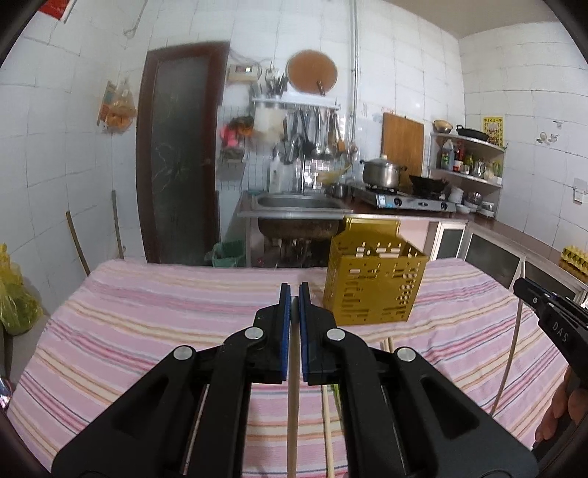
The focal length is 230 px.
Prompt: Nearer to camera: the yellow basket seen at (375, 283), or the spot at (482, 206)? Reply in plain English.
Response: Between the yellow basket seen at (375, 283) and the spot at (482, 206), the lens is nearest to the yellow basket seen at (375, 283).

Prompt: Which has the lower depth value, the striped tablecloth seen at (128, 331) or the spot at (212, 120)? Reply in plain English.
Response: Out of the striped tablecloth seen at (128, 331) and the spot at (212, 120), closest to the camera is the striped tablecloth seen at (128, 331).

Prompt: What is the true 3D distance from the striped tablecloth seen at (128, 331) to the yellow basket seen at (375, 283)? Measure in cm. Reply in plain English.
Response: The real-world distance between the striped tablecloth seen at (128, 331) and the yellow basket seen at (375, 283) is approximately 40 cm.

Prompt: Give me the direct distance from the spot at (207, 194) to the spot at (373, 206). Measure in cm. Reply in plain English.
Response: Between the spot at (207, 194) and the spot at (373, 206), the distance is 111 cm.

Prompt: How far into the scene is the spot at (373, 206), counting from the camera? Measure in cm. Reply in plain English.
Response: The spot at (373, 206) sits 126 cm from the camera.

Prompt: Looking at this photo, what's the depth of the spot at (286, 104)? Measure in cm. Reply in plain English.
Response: The spot at (286, 104) has a depth from the camera of 133 cm.

